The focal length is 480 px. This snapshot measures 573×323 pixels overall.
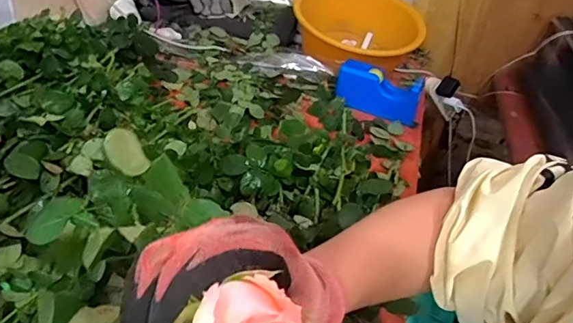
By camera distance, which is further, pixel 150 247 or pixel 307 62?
pixel 307 62

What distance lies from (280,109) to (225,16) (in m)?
0.465

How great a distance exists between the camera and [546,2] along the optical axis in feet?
4.576

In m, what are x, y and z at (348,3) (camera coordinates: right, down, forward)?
(0.187, -0.479, 1.434)

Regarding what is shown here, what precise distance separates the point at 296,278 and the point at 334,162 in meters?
0.625

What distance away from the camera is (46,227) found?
1.606 ft

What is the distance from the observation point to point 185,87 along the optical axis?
120.2 centimetres

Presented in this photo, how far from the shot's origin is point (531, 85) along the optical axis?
1473mm

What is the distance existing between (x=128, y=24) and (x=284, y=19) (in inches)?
18.16

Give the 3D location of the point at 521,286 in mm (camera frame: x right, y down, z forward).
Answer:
(165, 88, 333)

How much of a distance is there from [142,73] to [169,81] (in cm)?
17.6

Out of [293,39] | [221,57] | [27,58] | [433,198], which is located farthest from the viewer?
[293,39]

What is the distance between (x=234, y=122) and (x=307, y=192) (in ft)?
0.721

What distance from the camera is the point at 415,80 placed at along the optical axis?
1.423 metres

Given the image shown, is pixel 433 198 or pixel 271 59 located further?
pixel 271 59

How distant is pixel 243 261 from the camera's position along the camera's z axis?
0.214 m

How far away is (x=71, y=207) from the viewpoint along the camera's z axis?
1.658ft

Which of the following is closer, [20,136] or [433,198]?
[433,198]

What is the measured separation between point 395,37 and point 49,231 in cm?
123.0

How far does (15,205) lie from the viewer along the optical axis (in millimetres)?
705

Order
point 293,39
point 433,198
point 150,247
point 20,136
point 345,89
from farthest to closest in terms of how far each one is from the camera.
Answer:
point 293,39
point 345,89
point 20,136
point 433,198
point 150,247

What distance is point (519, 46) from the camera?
1491 mm

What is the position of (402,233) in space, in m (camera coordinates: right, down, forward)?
(0.093, 0.057, 0.381)
